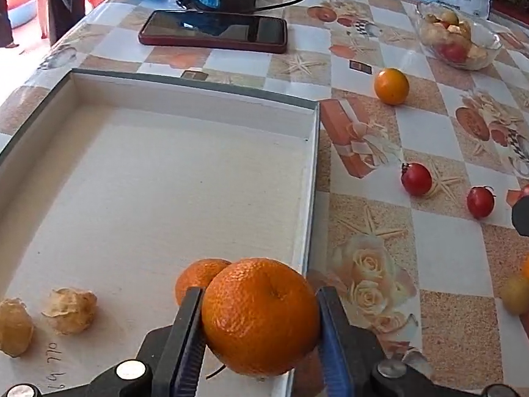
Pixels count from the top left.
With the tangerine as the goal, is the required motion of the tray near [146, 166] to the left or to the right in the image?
Right.
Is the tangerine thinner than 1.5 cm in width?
No.
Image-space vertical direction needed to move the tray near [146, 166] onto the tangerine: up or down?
Down.
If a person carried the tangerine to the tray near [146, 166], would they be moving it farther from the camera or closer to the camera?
Farther.
